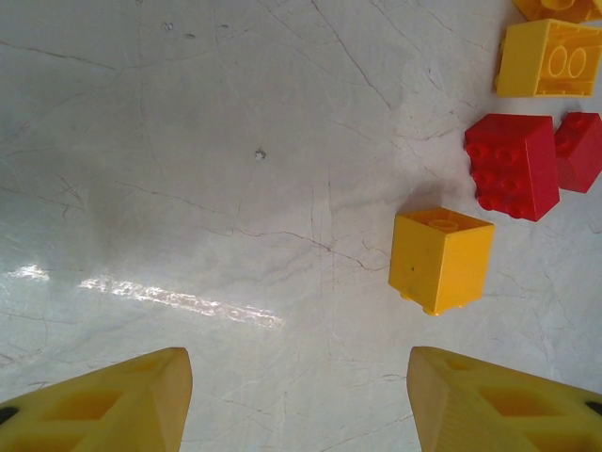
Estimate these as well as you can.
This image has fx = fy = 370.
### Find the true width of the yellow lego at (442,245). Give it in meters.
about 0.044 m

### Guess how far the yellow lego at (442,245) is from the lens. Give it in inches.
about 6.1 in

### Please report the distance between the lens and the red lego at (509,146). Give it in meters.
about 0.165 m

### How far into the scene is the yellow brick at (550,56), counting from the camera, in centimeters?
about 16.4 cm

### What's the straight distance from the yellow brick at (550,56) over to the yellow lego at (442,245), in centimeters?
about 10.0 cm

